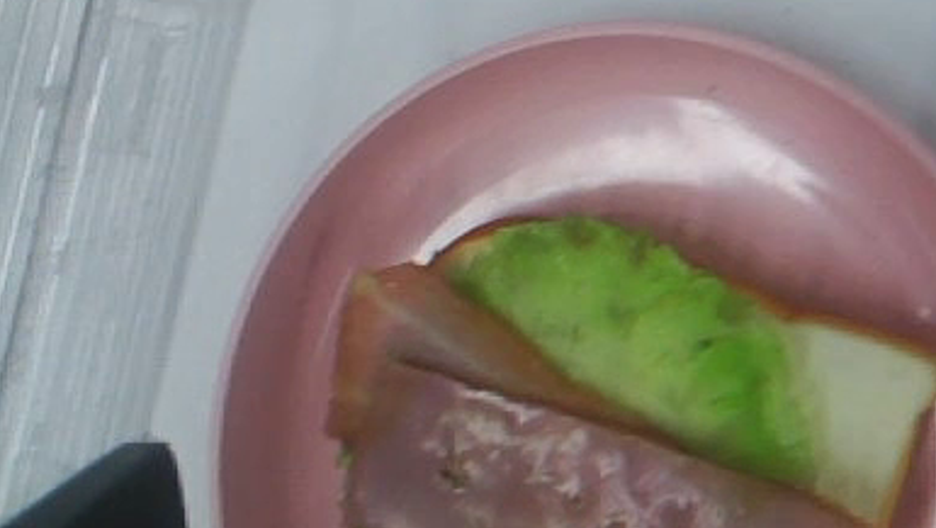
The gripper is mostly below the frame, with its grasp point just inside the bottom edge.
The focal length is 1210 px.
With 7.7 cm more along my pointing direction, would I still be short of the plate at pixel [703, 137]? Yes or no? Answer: Yes.
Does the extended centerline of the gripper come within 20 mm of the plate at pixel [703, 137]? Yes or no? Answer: No.
